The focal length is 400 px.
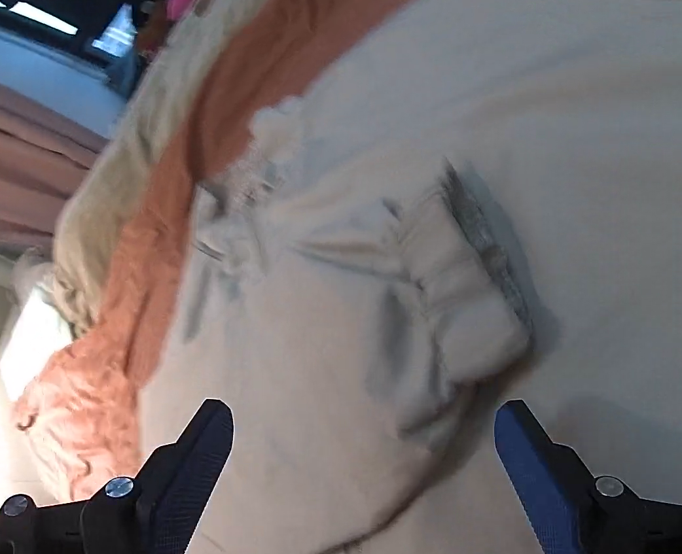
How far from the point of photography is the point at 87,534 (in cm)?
5.3

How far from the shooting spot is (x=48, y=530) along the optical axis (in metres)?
0.06

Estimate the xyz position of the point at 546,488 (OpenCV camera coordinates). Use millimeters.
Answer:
(43, 45, 71)

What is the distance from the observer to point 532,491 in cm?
7.8

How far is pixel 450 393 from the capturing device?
6.31 inches

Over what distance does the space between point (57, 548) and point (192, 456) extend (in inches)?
1.57

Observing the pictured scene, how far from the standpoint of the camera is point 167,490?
0.230 feet

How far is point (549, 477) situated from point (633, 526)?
23 millimetres

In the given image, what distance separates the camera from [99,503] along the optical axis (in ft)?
0.20

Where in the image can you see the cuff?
(467, 308)

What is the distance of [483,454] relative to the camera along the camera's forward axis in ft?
0.50

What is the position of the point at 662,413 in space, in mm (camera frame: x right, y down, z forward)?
(102, 43, 96)

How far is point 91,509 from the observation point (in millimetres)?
59
